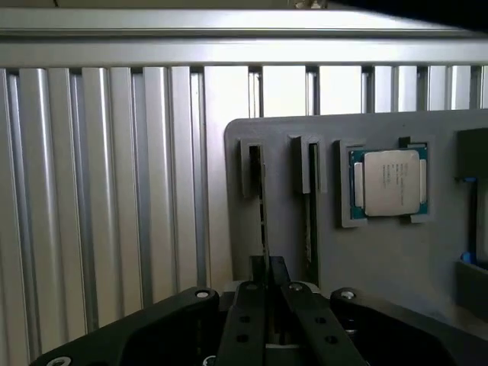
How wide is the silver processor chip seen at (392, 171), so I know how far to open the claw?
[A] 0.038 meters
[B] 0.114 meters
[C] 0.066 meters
[A] 0.038 meters
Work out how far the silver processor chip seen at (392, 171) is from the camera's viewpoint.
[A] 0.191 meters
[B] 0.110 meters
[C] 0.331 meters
[A] 0.191 meters
